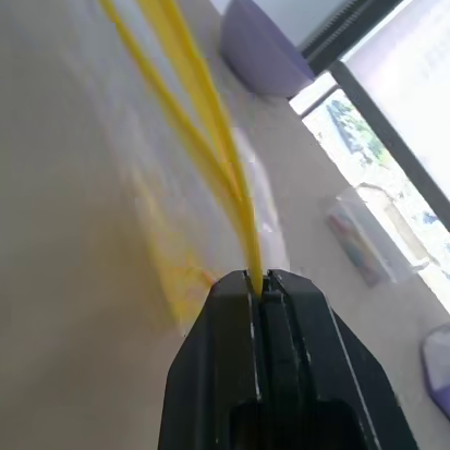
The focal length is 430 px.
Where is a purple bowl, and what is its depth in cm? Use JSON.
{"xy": [259, 53], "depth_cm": 45.0}
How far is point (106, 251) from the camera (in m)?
0.174
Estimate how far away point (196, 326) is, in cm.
7.3
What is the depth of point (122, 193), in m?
0.204
